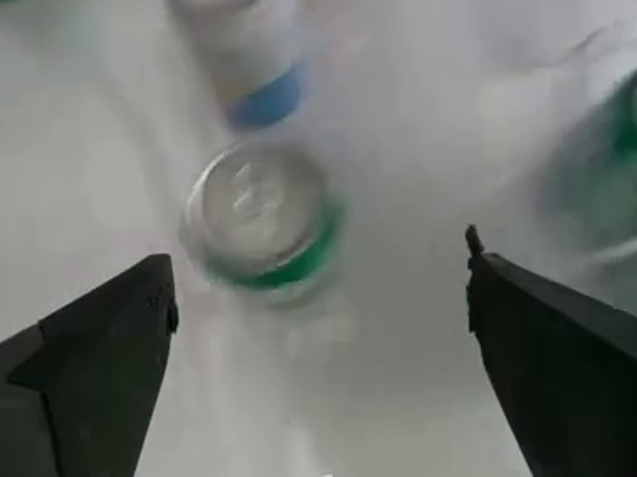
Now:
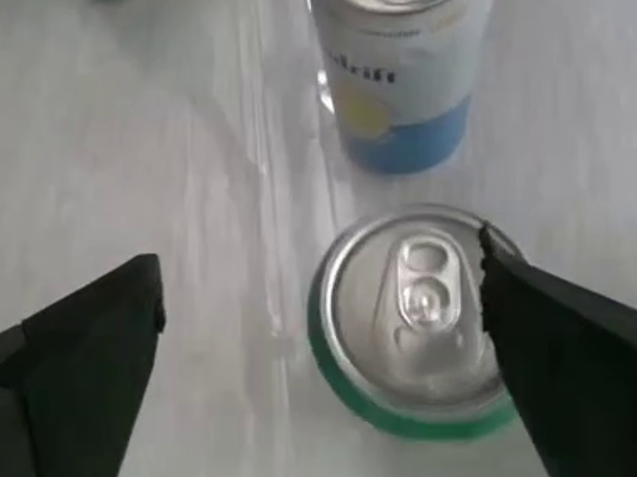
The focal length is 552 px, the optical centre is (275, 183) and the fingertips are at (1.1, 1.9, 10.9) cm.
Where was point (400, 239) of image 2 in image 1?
[242, 168]
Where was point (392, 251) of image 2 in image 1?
[237, 176]
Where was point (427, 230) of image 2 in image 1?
[259, 161]
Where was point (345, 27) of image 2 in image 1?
[194, 23]
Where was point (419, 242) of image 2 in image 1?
[254, 169]
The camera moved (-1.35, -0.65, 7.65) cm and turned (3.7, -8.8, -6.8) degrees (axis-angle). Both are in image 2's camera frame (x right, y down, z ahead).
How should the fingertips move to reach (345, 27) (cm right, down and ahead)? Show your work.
Same point in image 1: (194, 23)
Lens distortion: small
Without the rotation = (194, 23) rotated by (-3.7, 8.8, 6.8) degrees = (297, 59)
Parallax in x = 297 - 345 = -48 px
Pixels from centre = 297 - 275 = 22 px
Depth = (focal length · move right - pixels from centre · move ahead) / parallax = (552 · (-1.35) - 22 · 7.65) / (-48) = (-745.2 - 168.3) / (-48) = -913.5 / (-48) = 19.0 cm
Right of the camera = (x - centre x) · depth / focal length = (345 - 275) · 19.0 / 552 = 2.4 cm
Down from the camera = (y - centre y) · depth / focal length = (27 - 183) · 19.0 / 552 = -5.4 cm
Offset = (right, down, depth) - fingertips = (2.4, -5.4, 19.0) - (1.1, 1.9, 10.9) = (1.3, -7.3, 8.1) cm
Would the fingertips close on that exact spot? no
